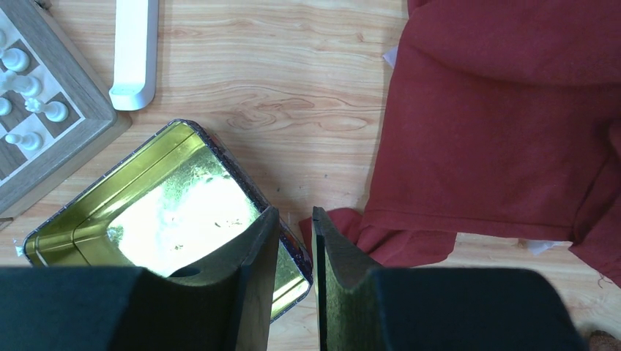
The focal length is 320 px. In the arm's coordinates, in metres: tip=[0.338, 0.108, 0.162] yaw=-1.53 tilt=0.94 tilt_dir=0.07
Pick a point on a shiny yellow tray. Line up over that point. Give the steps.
Shiny yellow tray: pixel (173, 202)
Spot straight below the gripper: (308, 206)
Error right in the image ≈ -0.125 m
Error up in the image ≈ 0.003 m
Image right, in the arm's axes = (cos(yaw), sin(yaw)) = (cos(-1.53), sin(-1.53)) = (0.041, -0.999)
Image up, in the arm's axes = (-sin(yaw), cos(yaw)) = (0.999, 0.041)
Move = error right × image right + error up × image up = -0.125 × (0.041, -0.999) + 0.003 × (0.999, 0.041) = (-0.002, 0.125) m
Goal = tip + move = (0.338, 0.108) + (-0.002, 0.125) = (0.336, 0.233) m
Length of the move = √((-0.002)² + 0.125²) = 0.125 m
Lined up before the move (within 0.02 m)? 0.125 ≥ 0.02, so no
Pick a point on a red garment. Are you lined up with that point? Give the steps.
Red garment: pixel (496, 164)
Spot straight below the gripper: (308, 206)
Error right in the image ≈ 0.133 m
Error up in the image ≈ 0.031 m
Image right, in the arm's axes = (cos(yaw), sin(yaw)) = (cos(-1.53), sin(-1.53)) = (0.041, -0.999)
Image up, in the arm's axes = (-sin(yaw), cos(yaw)) = (0.999, 0.041)
Move = error right × image right + error up × image up = 0.133 × (0.041, -0.999) + 0.031 × (0.999, 0.041) = (0.036, -0.132) m
Goal = tip + move = (0.338, 0.108) + (0.036, -0.132) = (0.374, -0.024) m
Length of the move = √(0.036² + (-0.132)²) = 0.137 m
Lined up (within 0.02 m)? 0.137 ≥ 0.02, so no
